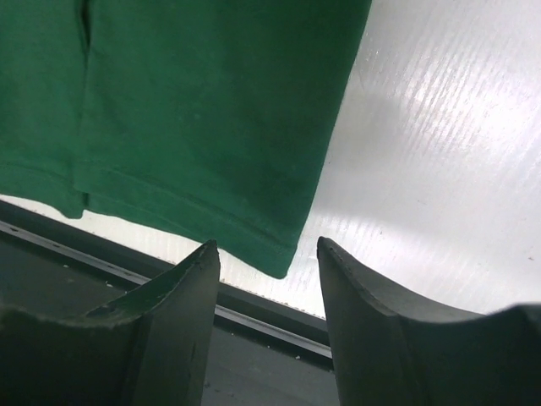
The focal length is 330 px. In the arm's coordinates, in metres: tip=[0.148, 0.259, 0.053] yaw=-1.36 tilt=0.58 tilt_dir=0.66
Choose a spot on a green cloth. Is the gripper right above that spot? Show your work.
Green cloth: at (42, 33)
Where the gripper would land: (288, 214)
Gap right in the image ~ -0.140 m
Gap up in the image ~ 0.095 m
Image right, in the arm's axes = (cos(yaw), sin(yaw)) = (cos(-1.36), sin(-1.36)) = (0.209, -0.978)
Image up, in the arm's axes = (-sin(yaw), cos(yaw)) = (0.978, 0.209)
Move = gap right * image right + gap up * image up = -0.140 * (0.209, -0.978) + 0.095 * (0.978, 0.209) = (0.064, 0.157) m
New position = tip + move = (0.148, 0.259) + (0.064, 0.157) = (0.212, 0.416) m
Length of the move = sqrt(0.064**2 + 0.157**2) = 0.170 m
Lined up (within 0.02 m)? 0.170 >= 0.02, so no
